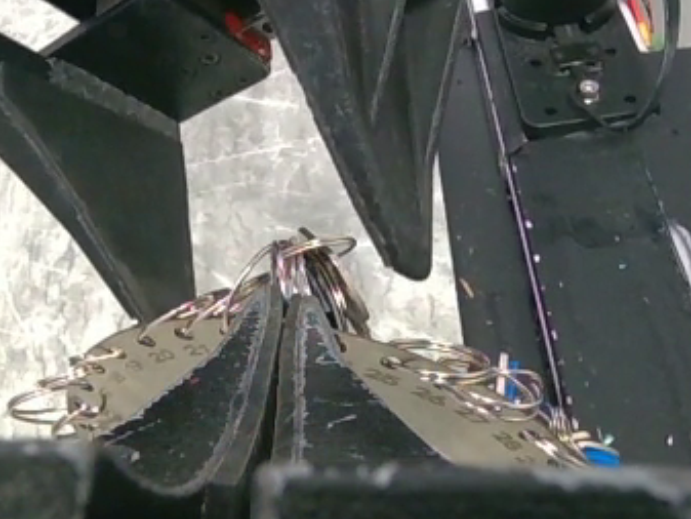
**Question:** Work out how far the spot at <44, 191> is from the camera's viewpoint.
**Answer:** roughly 8.1 in

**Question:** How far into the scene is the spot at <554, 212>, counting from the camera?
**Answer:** roughly 15.1 in

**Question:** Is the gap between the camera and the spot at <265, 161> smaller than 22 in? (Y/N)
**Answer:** Y

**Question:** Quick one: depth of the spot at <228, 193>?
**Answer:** roughly 17.1 in

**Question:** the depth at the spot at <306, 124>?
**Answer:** roughly 18.0 in

